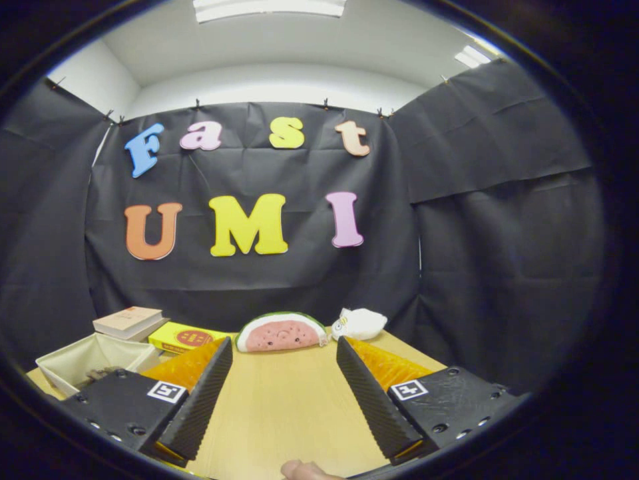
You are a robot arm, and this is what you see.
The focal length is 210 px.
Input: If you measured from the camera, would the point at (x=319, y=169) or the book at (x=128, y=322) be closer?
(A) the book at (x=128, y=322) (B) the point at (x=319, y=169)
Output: (A)
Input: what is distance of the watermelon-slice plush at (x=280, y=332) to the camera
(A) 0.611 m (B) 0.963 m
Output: (A)
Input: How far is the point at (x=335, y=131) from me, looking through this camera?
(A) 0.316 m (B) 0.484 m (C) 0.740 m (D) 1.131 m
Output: (D)
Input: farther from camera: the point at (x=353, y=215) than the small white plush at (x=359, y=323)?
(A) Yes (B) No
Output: (A)
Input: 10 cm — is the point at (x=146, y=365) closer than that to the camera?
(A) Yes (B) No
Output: (B)
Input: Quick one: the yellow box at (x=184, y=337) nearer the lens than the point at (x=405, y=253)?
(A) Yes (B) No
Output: (A)
